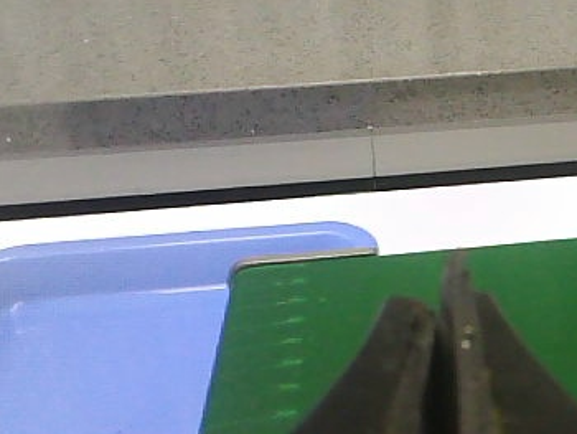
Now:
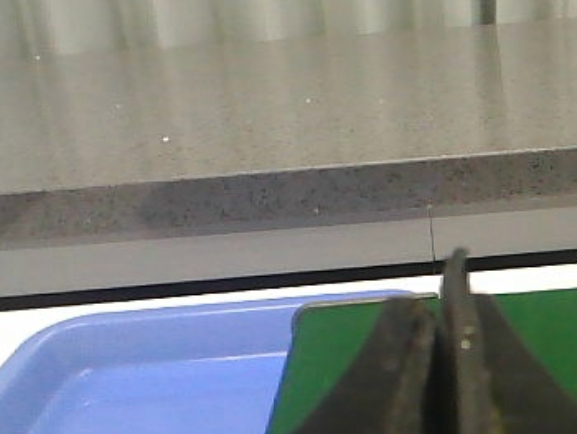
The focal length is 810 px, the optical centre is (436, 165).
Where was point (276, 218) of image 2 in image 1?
[209, 138]
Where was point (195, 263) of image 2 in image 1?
[126, 181]
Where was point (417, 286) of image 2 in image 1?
[359, 213]
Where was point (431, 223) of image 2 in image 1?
[372, 142]
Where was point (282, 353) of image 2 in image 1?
[221, 287]
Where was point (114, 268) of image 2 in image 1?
[41, 186]
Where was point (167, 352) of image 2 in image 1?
[102, 286]
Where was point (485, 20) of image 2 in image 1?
out of view
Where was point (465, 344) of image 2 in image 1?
on the gripper
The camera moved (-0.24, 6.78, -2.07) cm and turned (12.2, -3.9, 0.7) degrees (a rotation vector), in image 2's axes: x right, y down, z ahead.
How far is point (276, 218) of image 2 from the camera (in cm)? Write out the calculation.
Same point in image 1: (209, 138)
Lens distortion: small
With the camera's turn undone = (209, 138) rotated by (-12.2, 3.9, -0.7) degrees = (265, 314)
Disparity in y = 314 - 218 = 96 px
Pixels from centre = 314 - 165 = 149 px
Depth = (focal length * move down - pixels from centre * move ahead) / disparity = (810 * 6.78 - 149 * (-2.07)) / 96 = (5491.8 - (-308.43)) / 96 = 5800.23 / 96 = 60.4 cm
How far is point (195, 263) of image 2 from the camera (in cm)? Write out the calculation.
Same point in image 1: (126, 181)
Lens distortion: small
With the camera's turn undone = (126, 181) rotated by (-12.2, 3.9, -0.7) degrees = (182, 358)
Disparity in y = 358 - 263 = 95 px
Pixels from centre = 358 - 165 = 193 px
Depth = (focal length * move down - pixels from centre * move ahead) / disparity = (810 * 6.78 - 193 * (-2.07)) / 95 = (5491.8 - (-399.51)) / 95 = 5891.31 / 95 = 62.0 cm
